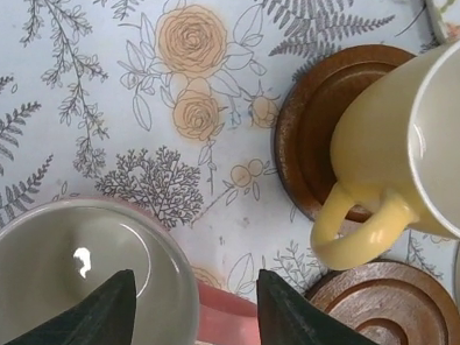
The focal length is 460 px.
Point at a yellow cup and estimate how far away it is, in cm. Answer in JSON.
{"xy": [453, 148], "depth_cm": 21.9}
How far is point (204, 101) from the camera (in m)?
0.259
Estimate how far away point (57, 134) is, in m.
0.253
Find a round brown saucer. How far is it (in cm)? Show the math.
Position in the image: (327, 90)
Opposite edges: (284, 184), (369, 45)
Apparent span = √((369 − 284)² + (184 − 45)²) = 163 px
Real span ≈ 9.1 cm
Distance = focal length × real span / apparent span = 460 × 9.1 / 163 = 25.7 cm
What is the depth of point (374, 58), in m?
0.255
